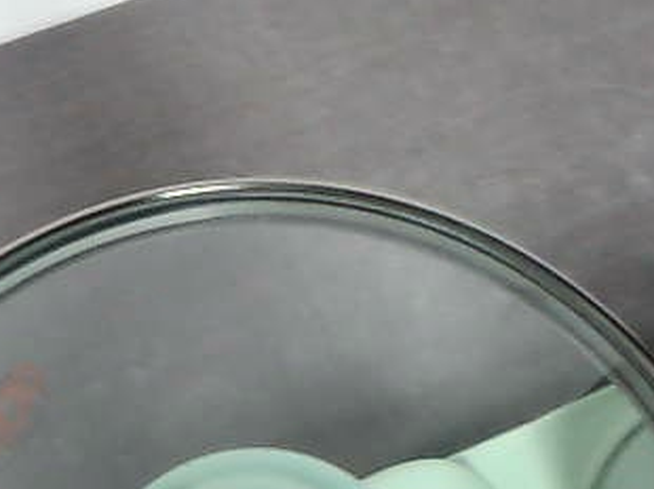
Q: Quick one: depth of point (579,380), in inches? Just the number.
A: 16.2
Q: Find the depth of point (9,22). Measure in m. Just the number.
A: 0.507
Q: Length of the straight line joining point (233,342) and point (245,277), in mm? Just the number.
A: 31
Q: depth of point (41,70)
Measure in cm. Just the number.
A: 50.8
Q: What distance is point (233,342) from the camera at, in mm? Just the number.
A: 428
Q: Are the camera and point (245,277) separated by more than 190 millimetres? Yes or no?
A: yes
